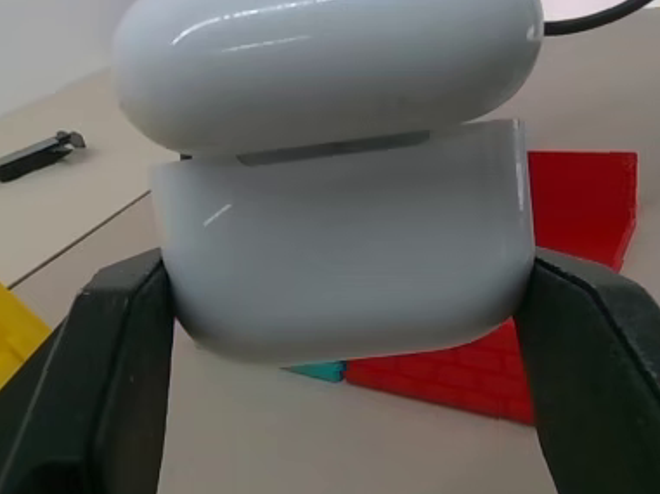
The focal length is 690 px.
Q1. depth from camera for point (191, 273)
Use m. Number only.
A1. 0.090

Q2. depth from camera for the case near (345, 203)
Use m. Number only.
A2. 0.089

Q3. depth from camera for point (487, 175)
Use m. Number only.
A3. 0.088

